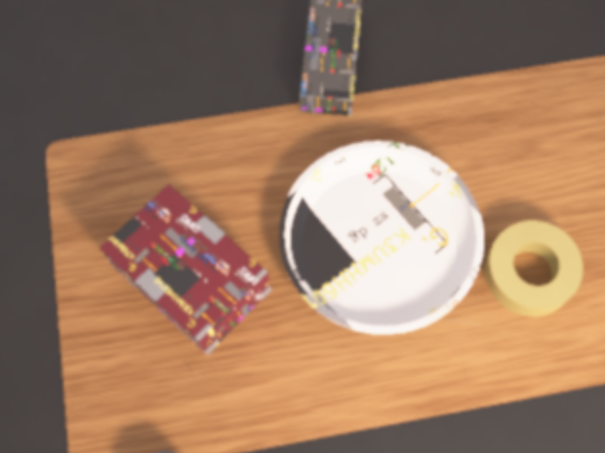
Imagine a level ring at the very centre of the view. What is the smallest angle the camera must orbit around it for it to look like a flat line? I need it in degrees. 68°
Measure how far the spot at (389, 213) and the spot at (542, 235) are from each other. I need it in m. 0.11 m
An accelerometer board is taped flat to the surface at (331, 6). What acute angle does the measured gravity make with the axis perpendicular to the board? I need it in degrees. 0°
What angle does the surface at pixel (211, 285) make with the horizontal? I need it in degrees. 0°
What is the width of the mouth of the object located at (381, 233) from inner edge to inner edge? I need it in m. 0.13 m
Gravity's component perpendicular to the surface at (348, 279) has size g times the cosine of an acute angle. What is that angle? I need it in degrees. 0°
